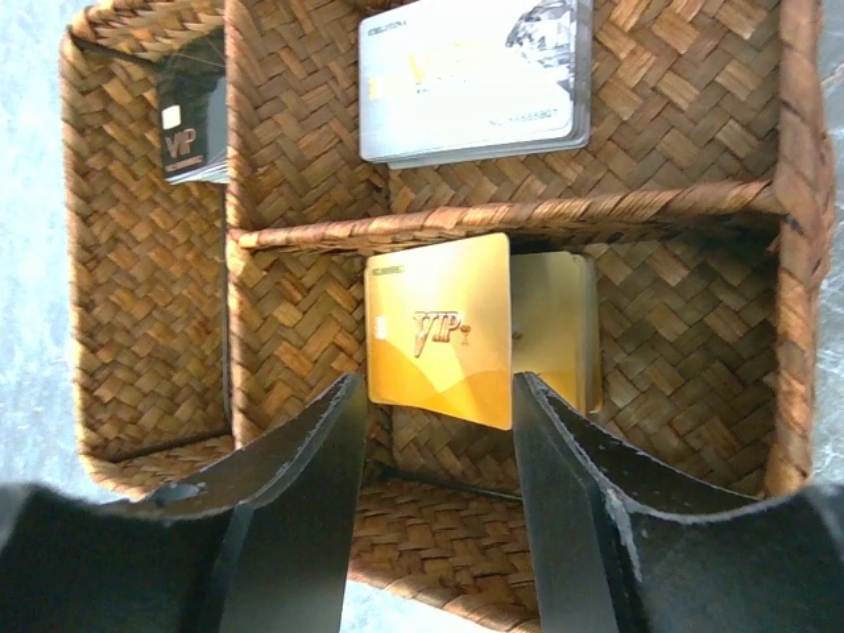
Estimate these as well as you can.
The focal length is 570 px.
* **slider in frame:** N
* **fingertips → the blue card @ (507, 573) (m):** blue card not visible
* **can see the gold card:** Y
